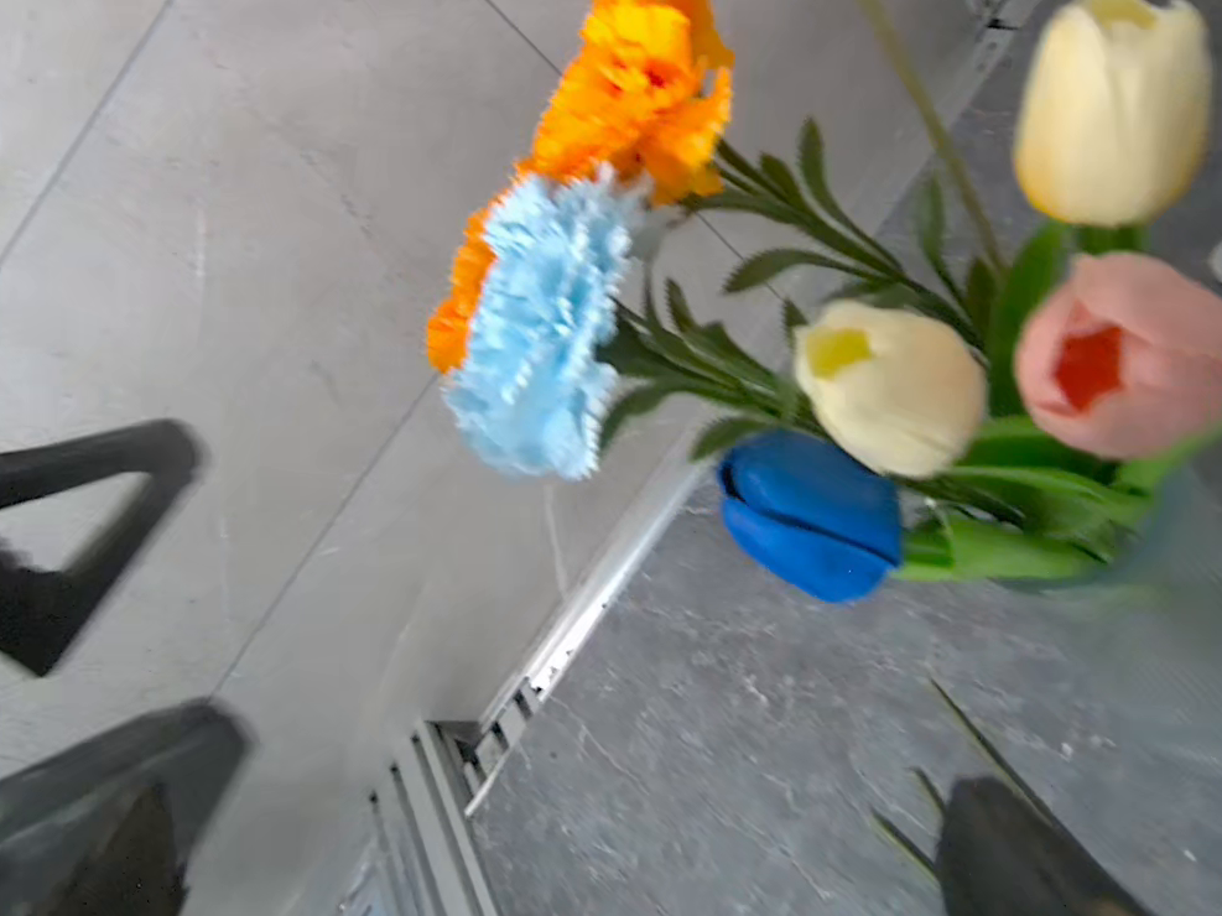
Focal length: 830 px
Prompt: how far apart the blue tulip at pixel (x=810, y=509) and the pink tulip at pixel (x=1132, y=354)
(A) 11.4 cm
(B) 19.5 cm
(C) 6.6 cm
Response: C

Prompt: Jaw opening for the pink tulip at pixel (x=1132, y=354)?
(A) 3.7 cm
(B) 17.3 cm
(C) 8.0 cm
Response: A

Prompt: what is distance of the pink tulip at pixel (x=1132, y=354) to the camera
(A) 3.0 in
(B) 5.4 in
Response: B

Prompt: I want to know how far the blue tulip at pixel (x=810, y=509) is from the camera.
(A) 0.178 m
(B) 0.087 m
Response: A

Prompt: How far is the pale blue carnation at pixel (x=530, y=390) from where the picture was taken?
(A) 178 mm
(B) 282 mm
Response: A

